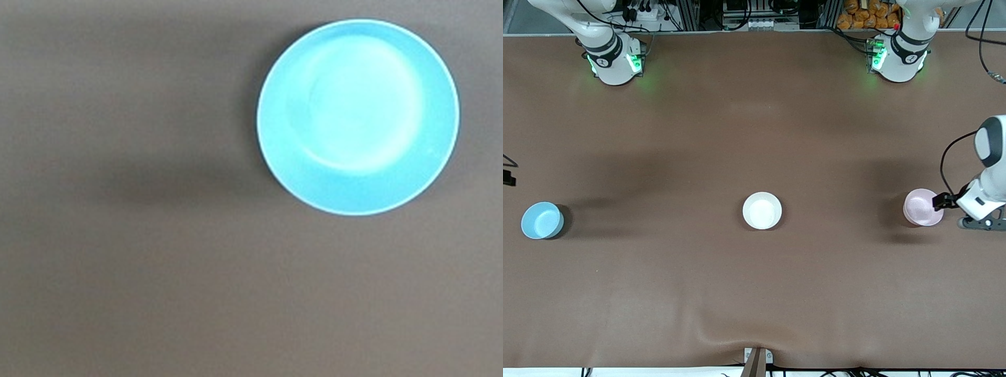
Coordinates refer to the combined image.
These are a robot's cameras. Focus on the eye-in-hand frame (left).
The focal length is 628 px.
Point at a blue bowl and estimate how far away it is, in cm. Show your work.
Position in the image: (358, 119)
Edges: (256, 118), (458, 118)
Apparent span = 458 − 256 = 202 px
Actual span ≈ 12.8 cm
Depth = focal length × actual span / apparent span = 628 × 12.8 / 202 = 39.8 cm
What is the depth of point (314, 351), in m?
0.476
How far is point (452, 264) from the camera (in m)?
0.450
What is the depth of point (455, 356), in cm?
47.1
